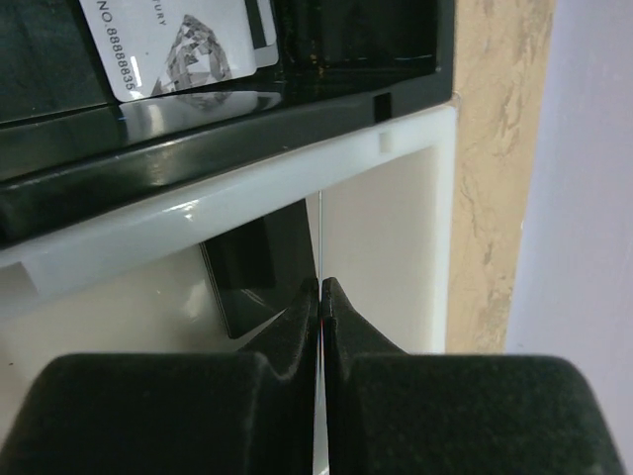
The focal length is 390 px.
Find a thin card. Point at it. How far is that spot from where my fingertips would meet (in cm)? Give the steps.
Where the fingertips would meet: pixel (320, 284), depth ~ 15.0 cm
Thin card: pixel (161, 47), depth ~ 12.5 cm
Forward = object depth - fingertip depth = 12.5 - 15.0 = -2.5 cm
Right of the fingertips ~ -5.1 cm
Down from the fingertips ~ -7.9 cm
Total distance = sqrt(forward**2 + right**2 + down**2) = sqrt((-2.5)**2 + (-5.1)**2 + (-7.9)**2) = 9.7 cm
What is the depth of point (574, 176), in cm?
37.4
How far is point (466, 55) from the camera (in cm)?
25.2
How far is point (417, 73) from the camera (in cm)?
11.5
